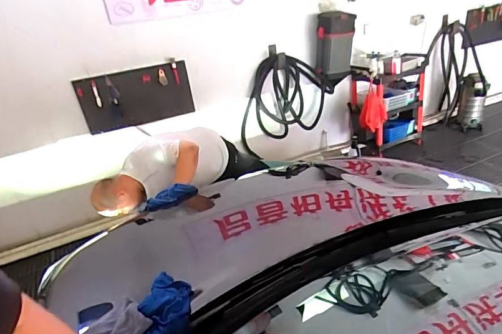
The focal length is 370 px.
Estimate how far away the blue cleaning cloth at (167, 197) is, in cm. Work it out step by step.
Edge pixels: (146, 211), (192, 185)
Actual span ≈ 24.3 cm
Apparent span = √((192 - 146)² + (211 - 185)²) = 53 px
Depth = focal length · actual span / apparent span = 370 · 24.3 / 53 = 169.6 cm
